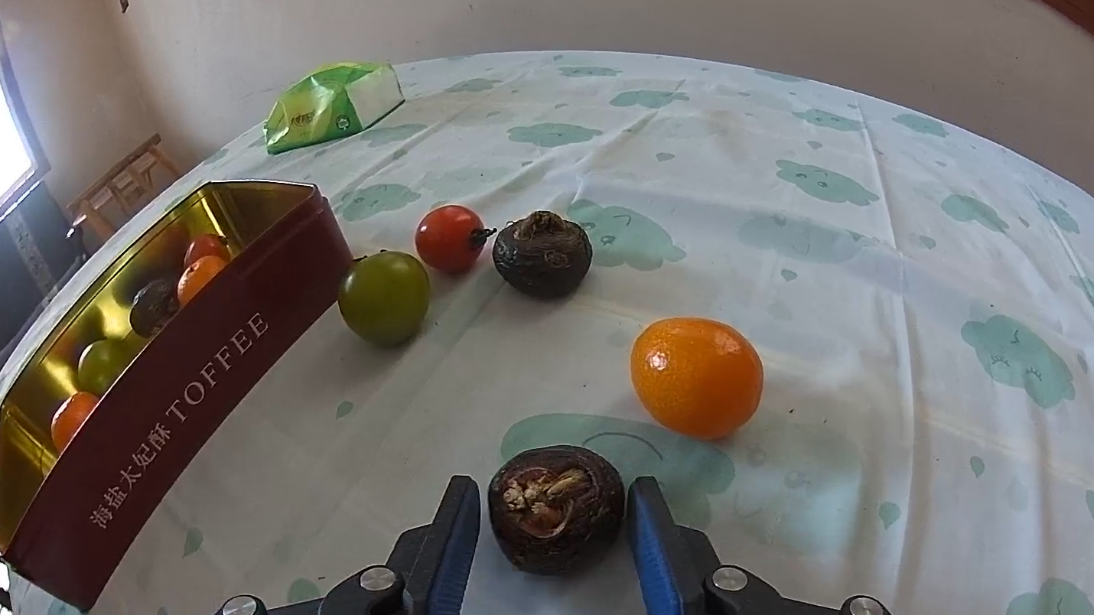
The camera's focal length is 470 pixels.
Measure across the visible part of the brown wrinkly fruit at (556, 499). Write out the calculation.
Actual size ≈ 3.4 cm
Opposite edges: (549, 447), (567, 573)
Size in pixels = √((567 - 549)² + (573 - 447)²) = 127 px
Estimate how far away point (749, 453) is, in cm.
14.6
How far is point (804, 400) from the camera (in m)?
0.156
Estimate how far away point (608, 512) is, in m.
0.117
